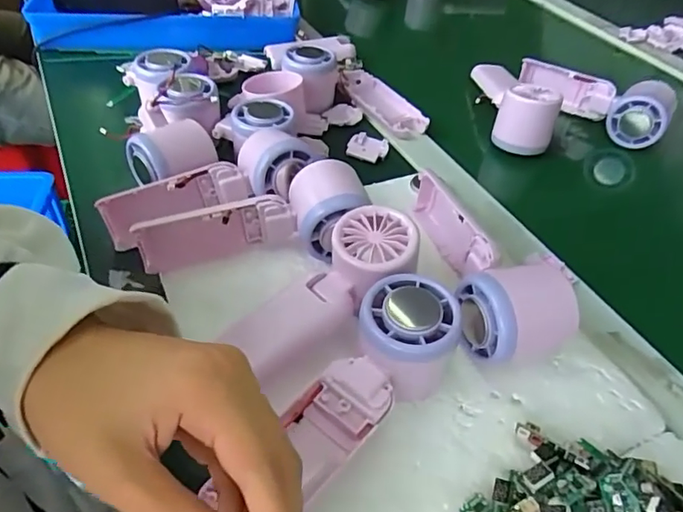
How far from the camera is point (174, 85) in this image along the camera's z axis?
0.462 metres

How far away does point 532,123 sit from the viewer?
498 mm

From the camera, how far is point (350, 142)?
508 millimetres

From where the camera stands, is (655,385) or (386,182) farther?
(386,182)

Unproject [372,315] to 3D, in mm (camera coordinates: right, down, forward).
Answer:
(17, 33, 281)

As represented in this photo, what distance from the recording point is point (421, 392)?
0.305m

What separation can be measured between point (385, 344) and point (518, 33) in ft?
2.623

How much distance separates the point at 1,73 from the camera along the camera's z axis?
848mm

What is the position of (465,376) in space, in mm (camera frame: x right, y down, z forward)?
(75, 74, 314)

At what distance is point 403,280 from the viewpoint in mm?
297

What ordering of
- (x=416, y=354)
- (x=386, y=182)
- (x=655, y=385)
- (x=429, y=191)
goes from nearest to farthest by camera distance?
(x=416, y=354), (x=655, y=385), (x=429, y=191), (x=386, y=182)

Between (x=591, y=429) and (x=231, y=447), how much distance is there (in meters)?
0.222

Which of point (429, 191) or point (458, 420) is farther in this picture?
point (429, 191)

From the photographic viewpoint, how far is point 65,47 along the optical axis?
1.961 feet

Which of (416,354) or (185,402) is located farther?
(416,354)

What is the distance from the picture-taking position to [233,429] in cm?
18.5

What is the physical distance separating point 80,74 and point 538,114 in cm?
49.5

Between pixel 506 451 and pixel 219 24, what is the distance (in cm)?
56.1

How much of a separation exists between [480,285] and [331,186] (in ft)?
0.453

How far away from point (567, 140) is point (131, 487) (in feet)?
1.950

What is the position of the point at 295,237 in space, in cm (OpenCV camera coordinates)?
(-3.4, -1.3, 37.8)

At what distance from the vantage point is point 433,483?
26.9 cm

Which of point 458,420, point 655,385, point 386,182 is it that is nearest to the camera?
point 458,420
